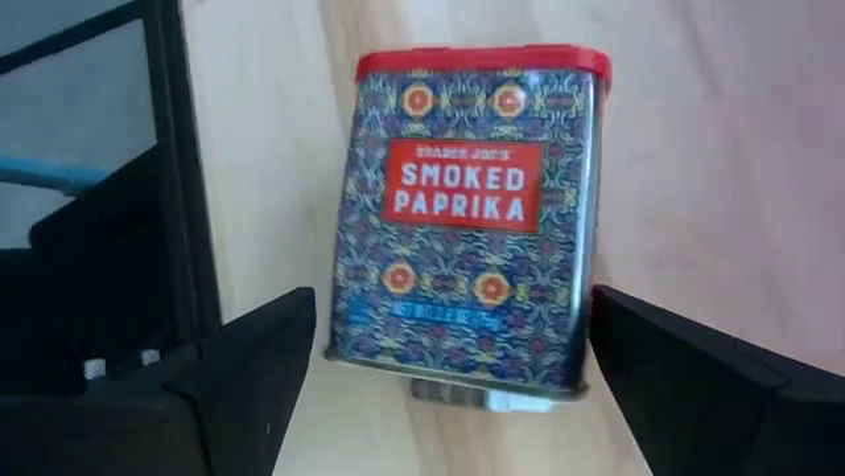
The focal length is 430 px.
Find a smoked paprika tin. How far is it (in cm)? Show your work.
Pixel: (472, 218)
Edge pixels: (453, 382), (482, 49)
Size in the image = √((482 − 453)² + (382 − 49)²) = 334 px
True size ≈ 7.8 cm
Depth = focal length × true size ÷ size in the image = 430 × 7.8 ÷ 334 = 10.0 cm
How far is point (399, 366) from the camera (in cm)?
10.0
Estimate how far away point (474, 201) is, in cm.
10.0
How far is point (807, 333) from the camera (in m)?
0.12
